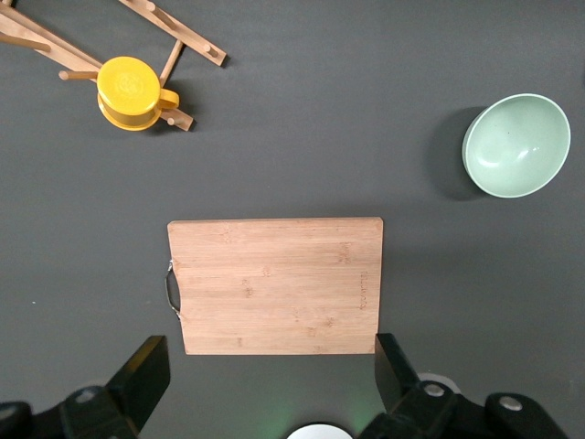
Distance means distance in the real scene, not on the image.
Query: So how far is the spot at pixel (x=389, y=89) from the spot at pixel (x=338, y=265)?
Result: 27.0 centimeters
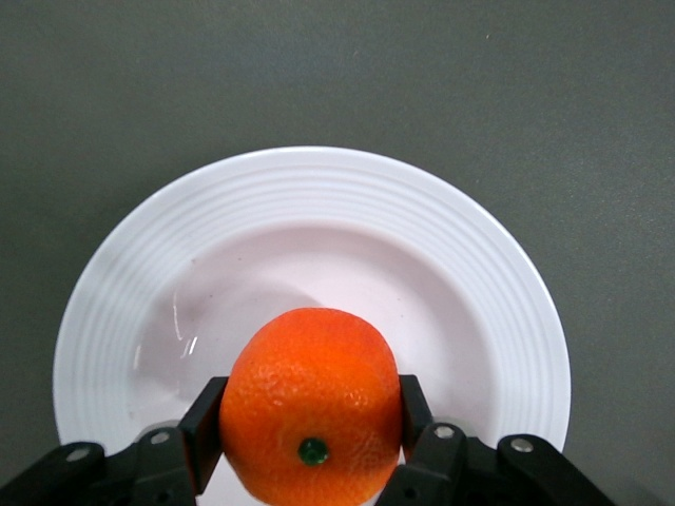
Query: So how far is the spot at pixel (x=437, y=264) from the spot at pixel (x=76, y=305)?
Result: 15.0 centimeters
